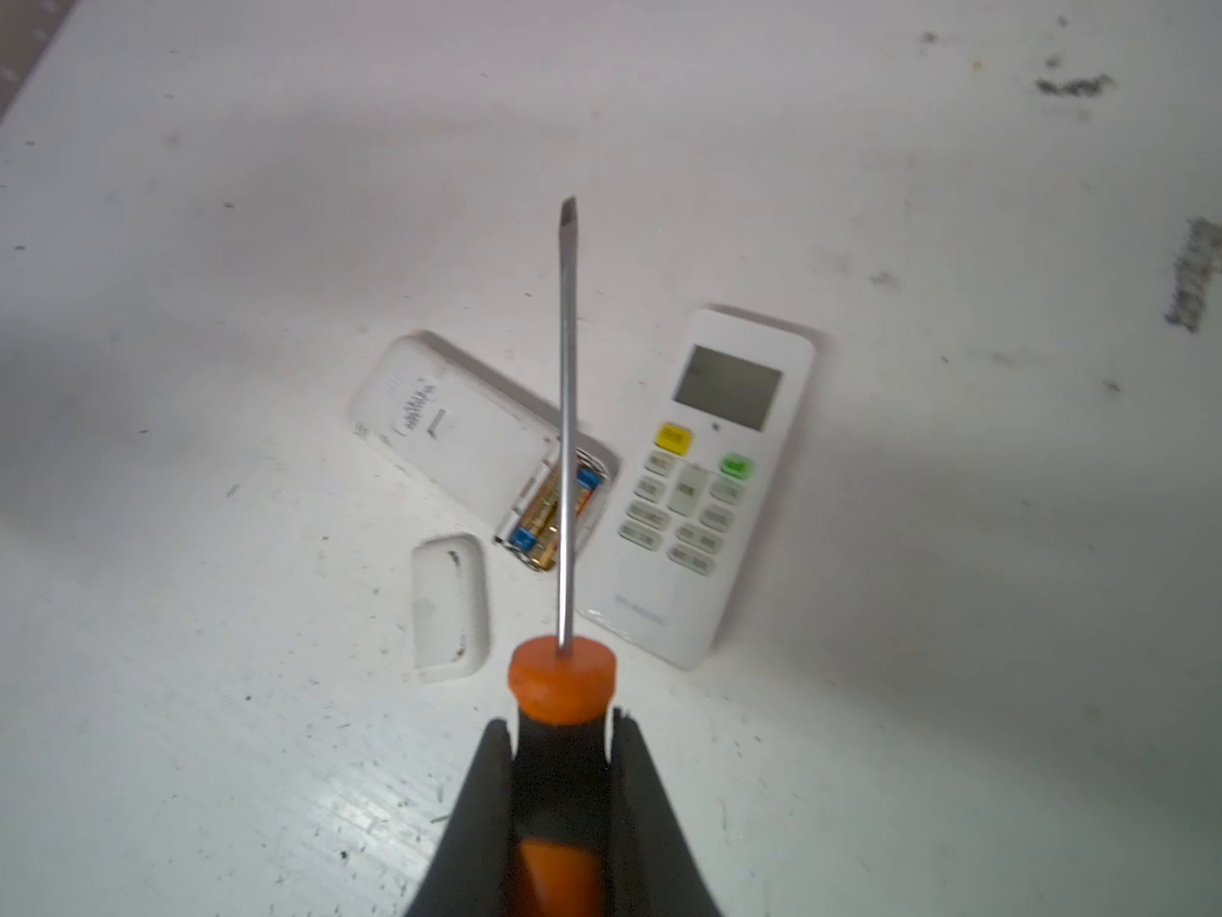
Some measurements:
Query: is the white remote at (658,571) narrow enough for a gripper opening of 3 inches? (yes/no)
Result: yes
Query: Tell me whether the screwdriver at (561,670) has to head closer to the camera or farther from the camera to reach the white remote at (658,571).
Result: farther
